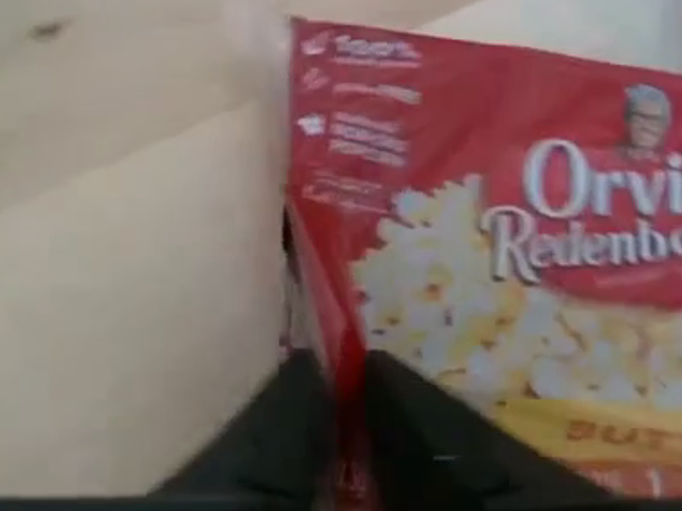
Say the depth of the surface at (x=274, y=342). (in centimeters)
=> 11.5 centimeters
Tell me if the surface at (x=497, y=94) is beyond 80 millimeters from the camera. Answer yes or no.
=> yes
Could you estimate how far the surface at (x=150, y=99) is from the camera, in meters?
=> 0.119 meters
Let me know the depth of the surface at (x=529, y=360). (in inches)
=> 4.6 inches
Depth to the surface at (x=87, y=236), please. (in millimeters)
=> 111 millimeters
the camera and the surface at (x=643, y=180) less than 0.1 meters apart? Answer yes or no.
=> no
